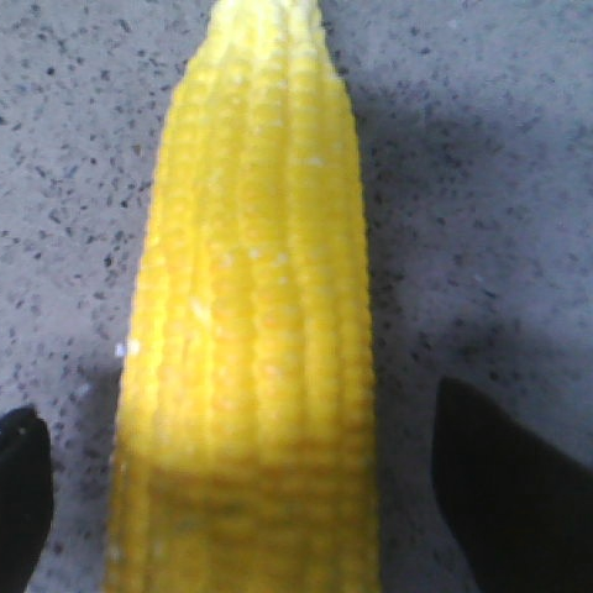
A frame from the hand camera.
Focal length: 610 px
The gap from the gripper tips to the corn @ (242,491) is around 0.018 m.
